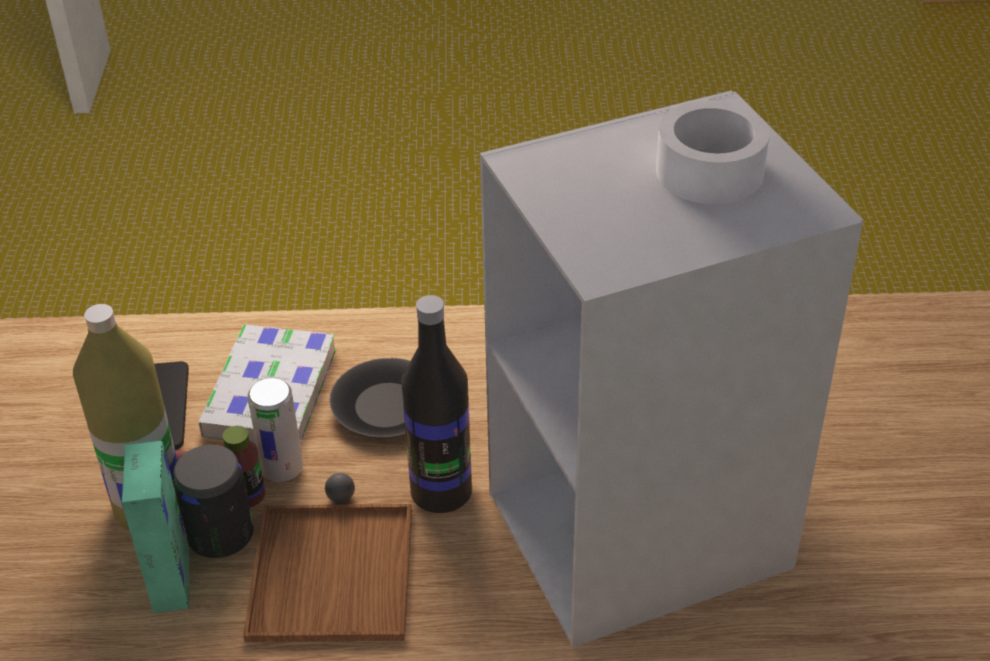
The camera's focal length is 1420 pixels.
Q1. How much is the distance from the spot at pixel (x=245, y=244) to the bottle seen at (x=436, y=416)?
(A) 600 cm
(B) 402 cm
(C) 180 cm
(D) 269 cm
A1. C

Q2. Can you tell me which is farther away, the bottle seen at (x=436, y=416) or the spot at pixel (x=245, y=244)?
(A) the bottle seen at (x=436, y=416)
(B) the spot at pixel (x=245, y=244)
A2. B

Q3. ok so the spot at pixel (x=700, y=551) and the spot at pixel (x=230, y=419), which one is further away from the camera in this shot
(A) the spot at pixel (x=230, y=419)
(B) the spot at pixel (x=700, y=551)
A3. A

